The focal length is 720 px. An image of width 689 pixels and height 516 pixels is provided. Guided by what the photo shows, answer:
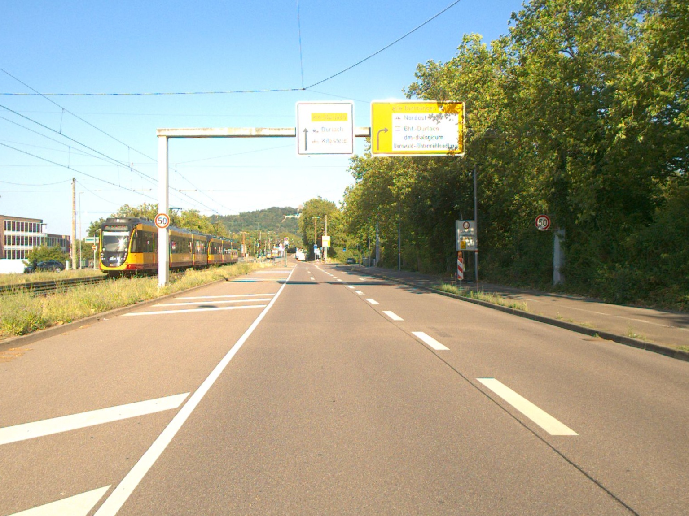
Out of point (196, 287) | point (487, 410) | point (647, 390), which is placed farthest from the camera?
point (196, 287)

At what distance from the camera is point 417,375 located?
9.45 m

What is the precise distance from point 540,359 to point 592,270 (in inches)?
600

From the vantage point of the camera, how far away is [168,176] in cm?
2871

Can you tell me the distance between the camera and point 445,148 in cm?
2844

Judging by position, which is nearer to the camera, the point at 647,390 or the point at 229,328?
the point at 647,390

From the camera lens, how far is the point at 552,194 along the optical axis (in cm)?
2927

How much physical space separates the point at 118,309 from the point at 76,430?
38.2 ft

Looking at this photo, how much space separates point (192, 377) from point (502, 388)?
3744 mm

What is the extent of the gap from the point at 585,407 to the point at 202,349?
6.21m

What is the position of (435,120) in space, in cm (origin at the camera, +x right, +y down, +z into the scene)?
(356, -512, 2843)

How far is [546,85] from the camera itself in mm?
25047

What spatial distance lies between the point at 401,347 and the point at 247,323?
519 cm

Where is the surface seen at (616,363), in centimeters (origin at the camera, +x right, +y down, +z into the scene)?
(401, 148, 1082)

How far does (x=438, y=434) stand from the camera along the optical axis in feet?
20.6

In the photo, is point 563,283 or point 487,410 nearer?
point 487,410

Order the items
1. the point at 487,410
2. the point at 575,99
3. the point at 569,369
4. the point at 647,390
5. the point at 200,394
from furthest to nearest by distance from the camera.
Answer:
the point at 575,99
the point at 569,369
the point at 647,390
the point at 200,394
the point at 487,410

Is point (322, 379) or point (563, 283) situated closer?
point (322, 379)

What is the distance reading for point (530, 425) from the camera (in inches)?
264

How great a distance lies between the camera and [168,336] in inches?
529

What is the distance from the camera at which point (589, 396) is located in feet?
26.8

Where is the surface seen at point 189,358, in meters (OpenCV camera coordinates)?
(-2.27, 1.41, 10.56)

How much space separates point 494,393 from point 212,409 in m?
3.19
